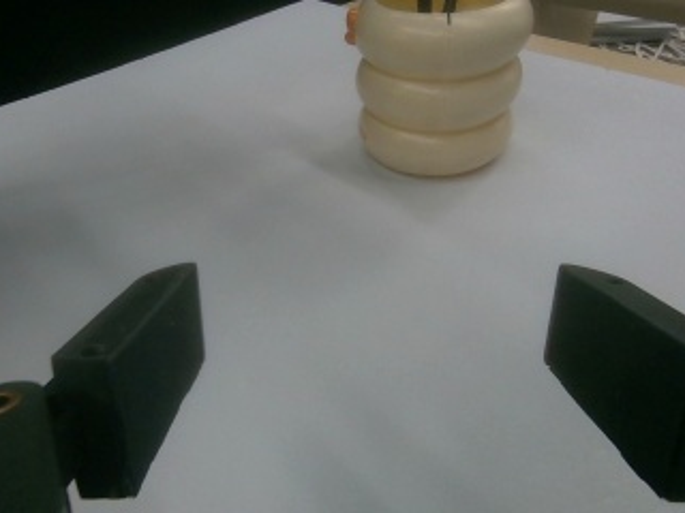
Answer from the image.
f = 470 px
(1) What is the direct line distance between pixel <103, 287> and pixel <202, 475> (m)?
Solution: 0.127
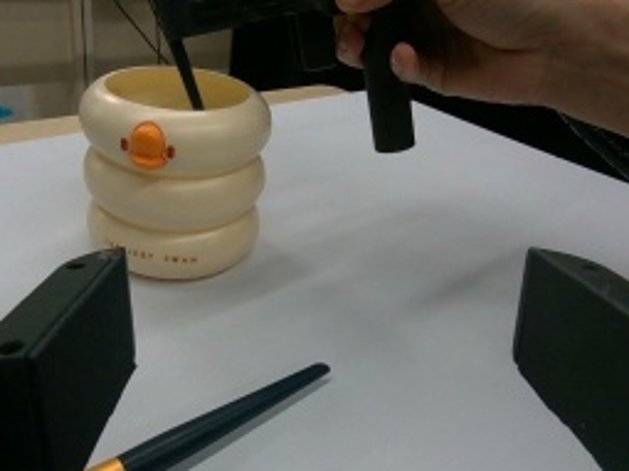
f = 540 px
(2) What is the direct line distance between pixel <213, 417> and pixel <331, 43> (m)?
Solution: 0.189
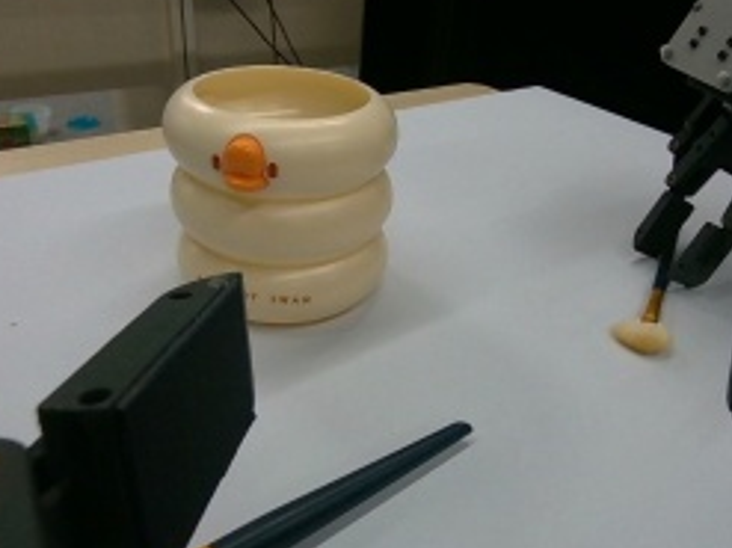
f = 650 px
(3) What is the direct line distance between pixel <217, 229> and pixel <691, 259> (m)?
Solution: 0.251
